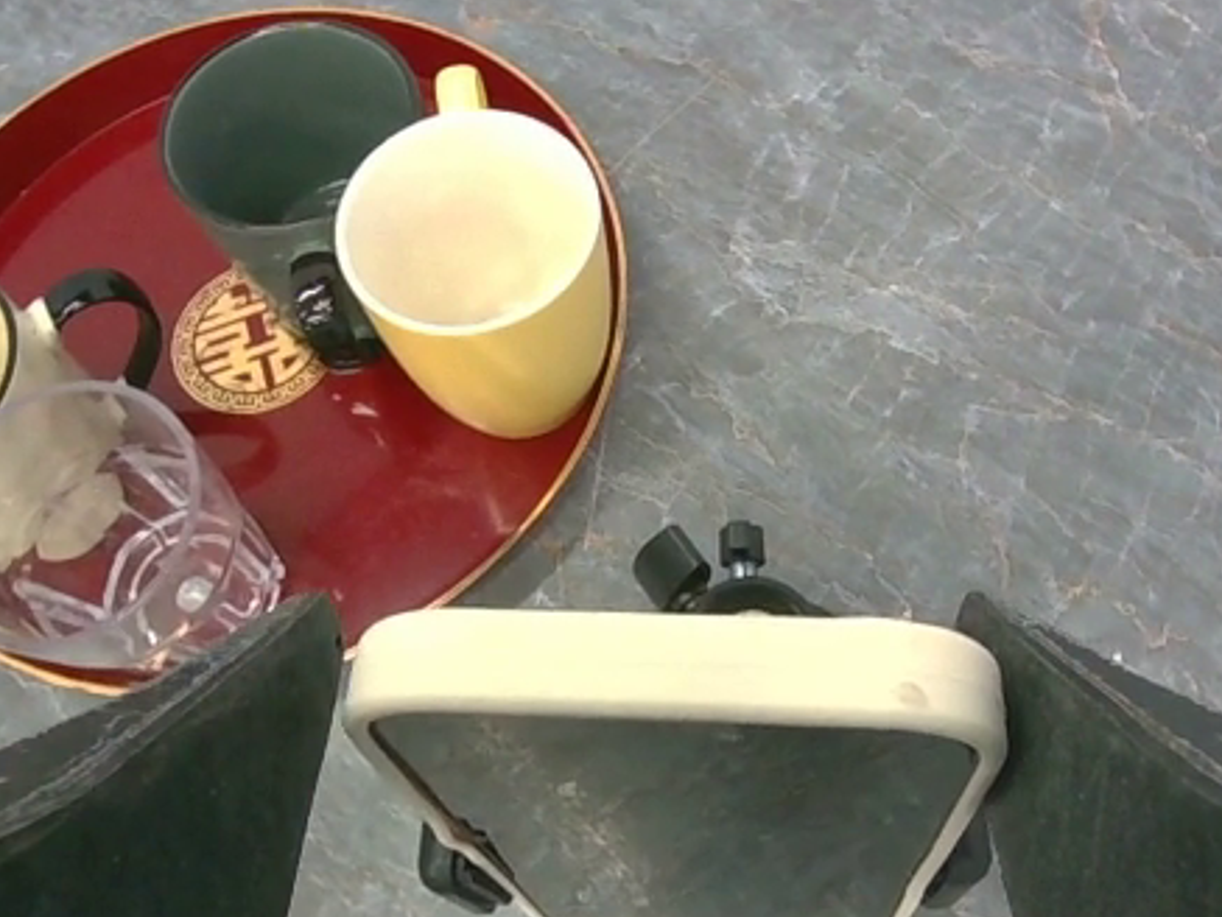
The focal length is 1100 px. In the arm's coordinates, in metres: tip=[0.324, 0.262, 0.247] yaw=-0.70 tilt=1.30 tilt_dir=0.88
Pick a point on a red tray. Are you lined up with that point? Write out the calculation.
Red tray: pixel (390, 504)
Spot straight below the gripper: (689, 834)
Gap right in the image ≈ -0.109 m
Gap up in the image ≈ 0.119 m
Image right, in the arm's axes = (cos(yaw), sin(yaw)) = (cos(-0.70), sin(-0.70)) = (0.765, -0.644)
Image up, in the arm's axes = (-sin(yaw), cos(yaw)) = (0.644, 0.765)
Move = gap right · image right + gap up · image up = -0.109 · (0.765, -0.644) + 0.119 · (0.644, 0.765) = (-0.007, 0.161) m
New position = tip + move = (0.324, 0.262) + (-0.007, 0.161) = (0.317, 0.423) m
Length of the move = √((-0.007)² + 0.161²) = 0.161 m
Lined up (within 0.02 m)? 0.161 ≥ 0.02, so no
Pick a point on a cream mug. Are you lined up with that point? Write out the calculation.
Cream mug: pixel (471, 219)
Spot straight below the gripper: (689, 834)
Gap right in the image ≈ -0.061 m
Gap up in the image ≈ 0.169 m
Image right, in the arm's axes = (cos(yaw), sin(yaw)) = (cos(-0.70), sin(-0.70)) = (0.765, -0.644)
Image up, in the arm's axes = (-sin(yaw), cos(yaw)) = (0.644, 0.765)
Move = gap right · image right + gap up · image up = -0.061 · (0.765, -0.644) + 0.169 · (0.644, 0.765) = (0.062, 0.169) m
New position = tip + move = (0.324, 0.262) + (0.062, 0.169) = (0.386, 0.431) m
Length of the move = √(0.062² + 0.169²) = 0.180 m
Lined up (within 0.02 m)? 0.180 ≥ 0.02, so no
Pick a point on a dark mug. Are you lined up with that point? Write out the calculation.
Dark mug: pixel (278, 118)
Spot straight below the gripper: (689, 834)
Gap right in the image ≈ -0.146 m
Gap up in the image ≈ 0.247 m
Image right, in the arm's axes = (cos(yaw), sin(yaw)) = (cos(-0.70), sin(-0.70)) = (0.765, -0.644)
Image up, in the arm's axes = (-sin(yaw), cos(yaw)) = (0.644, 0.765)
Move = gap right · image right + gap up · image up = -0.146 · (0.765, -0.644) + 0.247 · (0.644, 0.765) = (0.047, 0.283) m
New position = tip + move = (0.324, 0.262) + (0.047, 0.283) = (0.371, 0.545) m
Length of the move = √(0.047² + 0.283²) = 0.287 m
Lined up (within 0.02 m)? 0.287 ≥ 0.02, so no
